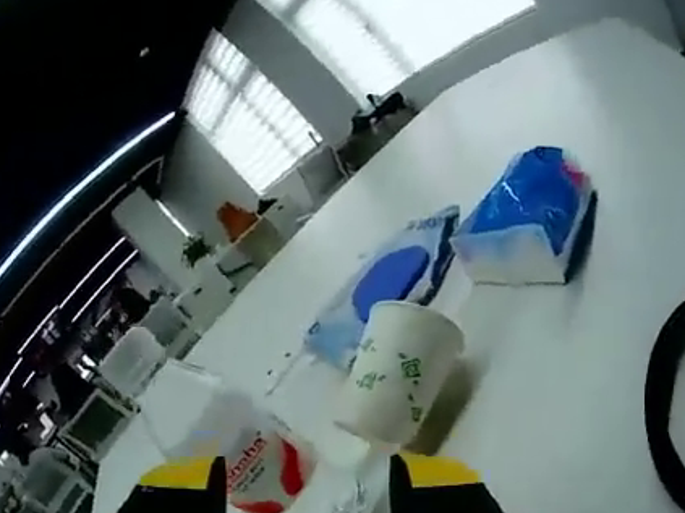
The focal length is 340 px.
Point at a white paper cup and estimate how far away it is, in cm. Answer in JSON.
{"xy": [410, 347], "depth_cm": 20.5}
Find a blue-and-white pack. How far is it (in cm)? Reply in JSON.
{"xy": [407, 271], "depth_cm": 37.0}
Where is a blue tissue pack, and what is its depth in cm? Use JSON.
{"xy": [525, 235], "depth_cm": 21.3}
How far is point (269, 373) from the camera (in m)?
0.471
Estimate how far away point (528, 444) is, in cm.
15.3
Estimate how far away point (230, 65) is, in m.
3.544
